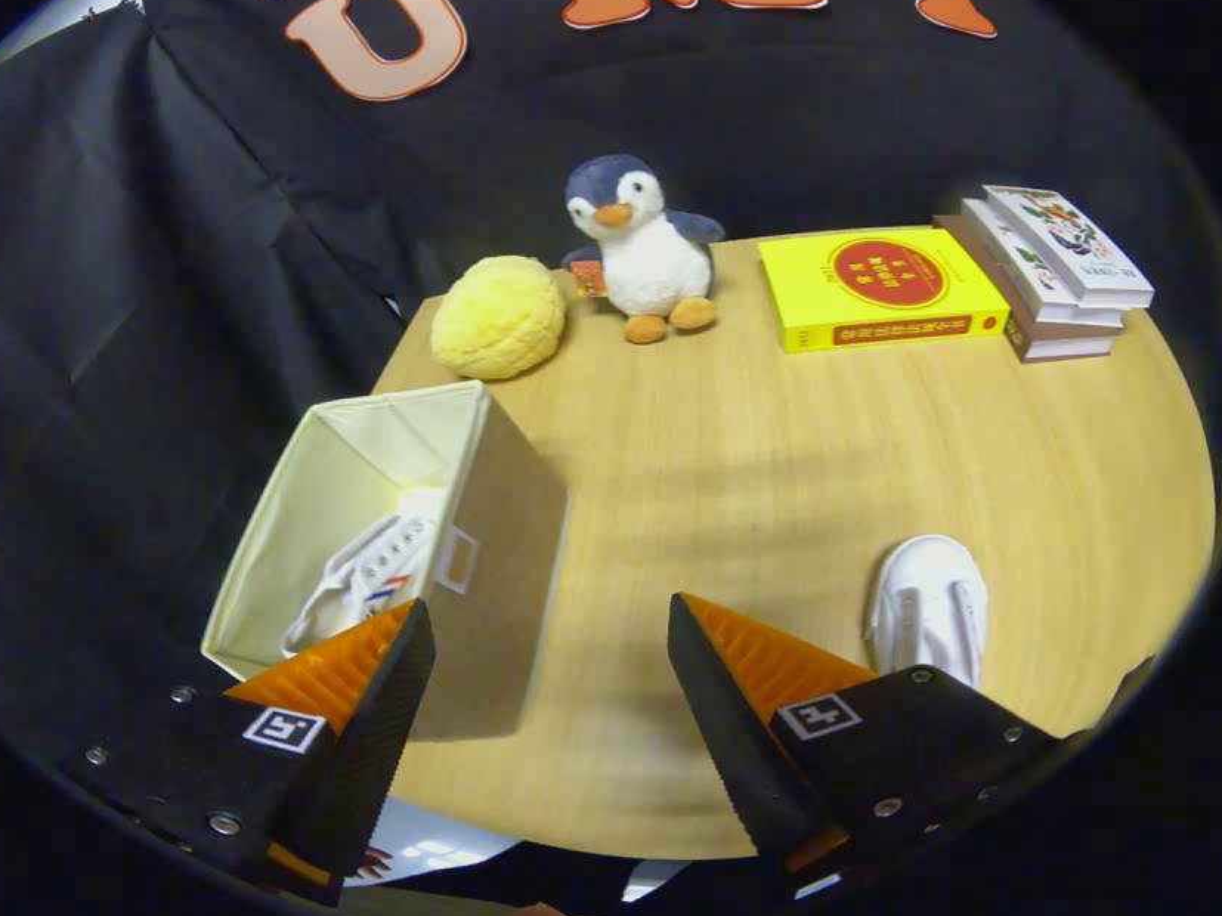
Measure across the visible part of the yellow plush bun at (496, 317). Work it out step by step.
Real size ≈ 14.5 cm
Endpoints: (435, 317), (565, 317)
Size in pixels = 565 - 435 = 130 px
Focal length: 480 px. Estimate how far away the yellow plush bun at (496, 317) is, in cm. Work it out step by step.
Depth = focal length * real size / size in pixels = 480 * 14.5 / 130 = 53.5 cm
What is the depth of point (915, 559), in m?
0.24
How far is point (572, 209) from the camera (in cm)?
45.4
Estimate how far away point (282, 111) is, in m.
0.64
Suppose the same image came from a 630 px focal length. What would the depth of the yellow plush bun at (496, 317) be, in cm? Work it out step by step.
Depth = focal length * real size / size in pixels = 630 * 14.5 / 130 = 70.3 cm
